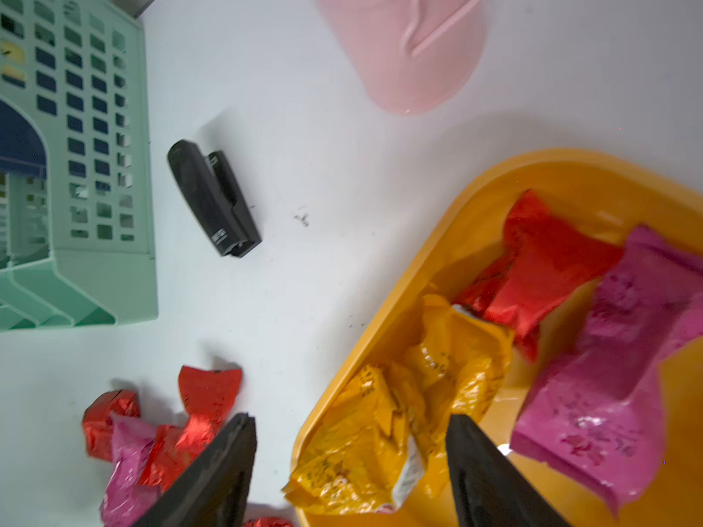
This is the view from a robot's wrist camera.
- Gripper's leading side when heading for the black stapler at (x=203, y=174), camera view: left or right?
- left
- To put the black stapler dead centre, is aiming the camera a bit more to the left the correct fix?
- yes
